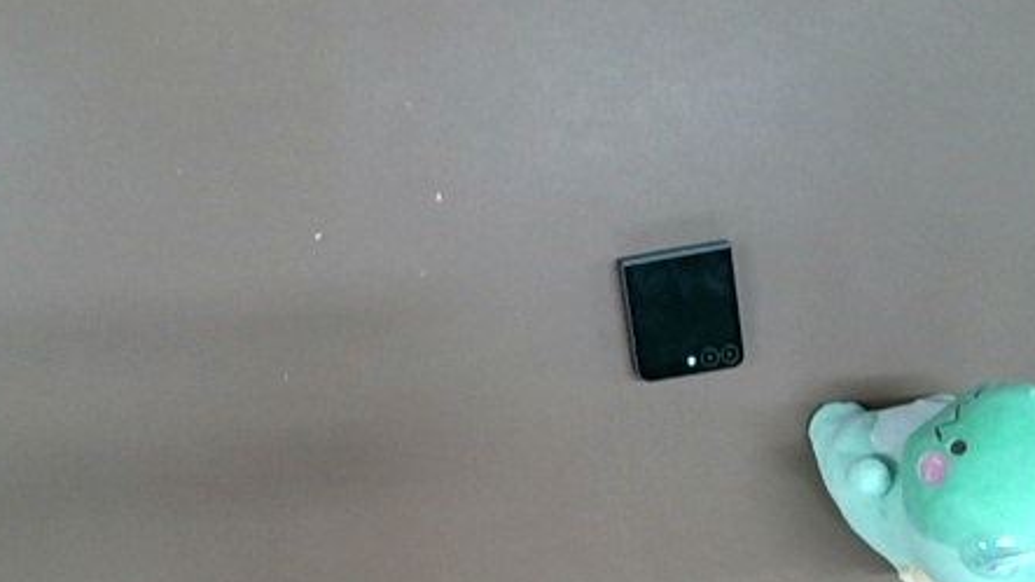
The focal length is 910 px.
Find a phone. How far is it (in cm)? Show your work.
Position in the image: (683, 288)
Opposite edges: (674, 249), (692, 372)
Apparent size = sqrt((692 - 674)^2 + (372 - 249)^2) = 124 px
Actual size ≈ 8.2 cm
Depth = focal length * actual size / apparent size = 910 * 8.2 / 124 = 60.2 cm
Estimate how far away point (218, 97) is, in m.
0.58
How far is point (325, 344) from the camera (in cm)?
60.7
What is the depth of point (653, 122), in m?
0.58
